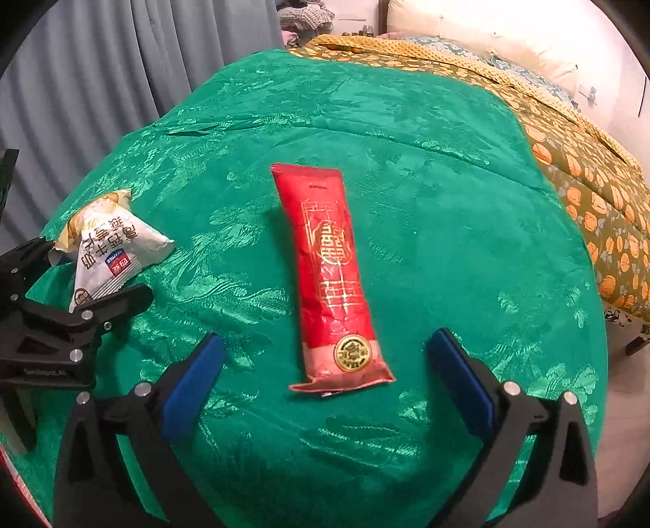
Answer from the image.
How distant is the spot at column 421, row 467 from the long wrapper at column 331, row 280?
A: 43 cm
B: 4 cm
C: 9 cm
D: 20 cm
C
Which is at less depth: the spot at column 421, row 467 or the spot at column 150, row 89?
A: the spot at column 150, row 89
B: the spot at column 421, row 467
B
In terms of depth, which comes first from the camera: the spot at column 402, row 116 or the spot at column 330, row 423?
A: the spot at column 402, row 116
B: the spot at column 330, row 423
B
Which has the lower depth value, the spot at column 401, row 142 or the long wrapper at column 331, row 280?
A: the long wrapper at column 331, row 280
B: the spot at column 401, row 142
A
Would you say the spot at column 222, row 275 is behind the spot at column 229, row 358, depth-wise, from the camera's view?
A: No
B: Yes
B
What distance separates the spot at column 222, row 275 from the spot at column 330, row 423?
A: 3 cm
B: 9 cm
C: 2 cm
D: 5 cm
B
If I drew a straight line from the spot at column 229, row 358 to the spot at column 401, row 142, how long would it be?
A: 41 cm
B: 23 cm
B
